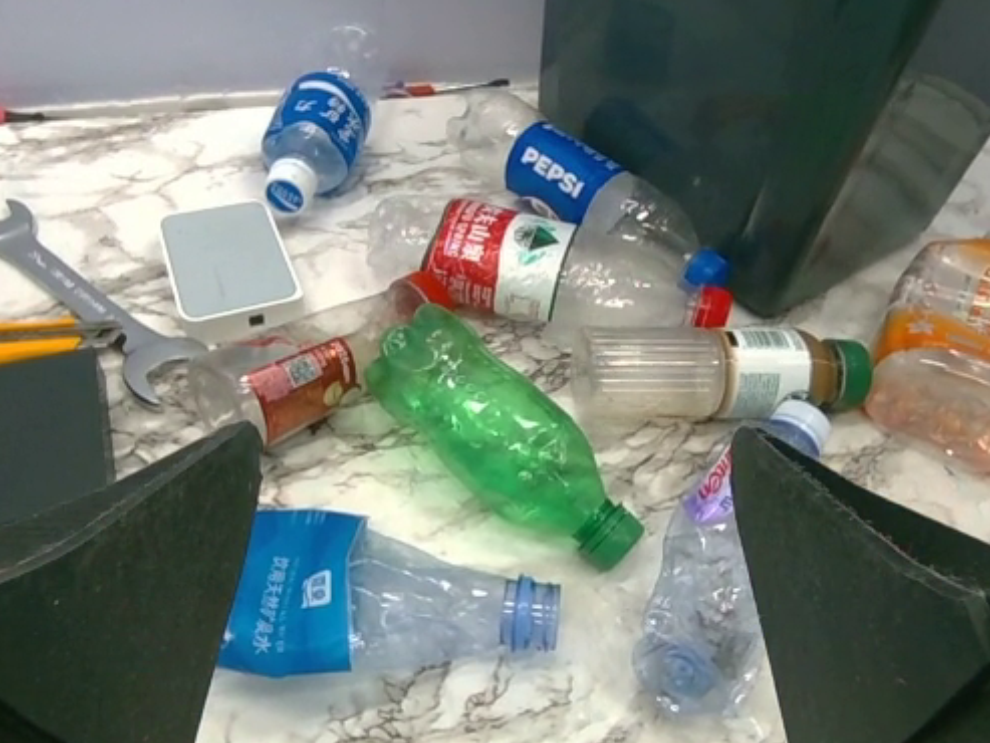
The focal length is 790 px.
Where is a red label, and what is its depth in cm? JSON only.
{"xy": [298, 390], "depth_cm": 38.2}
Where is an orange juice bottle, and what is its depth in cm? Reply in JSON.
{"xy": [980, 344], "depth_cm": 43.6}
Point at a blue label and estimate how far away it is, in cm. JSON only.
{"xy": [290, 615], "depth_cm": 31.0}
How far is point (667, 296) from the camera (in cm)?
48.1
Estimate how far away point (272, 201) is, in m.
0.514
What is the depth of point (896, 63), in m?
0.383
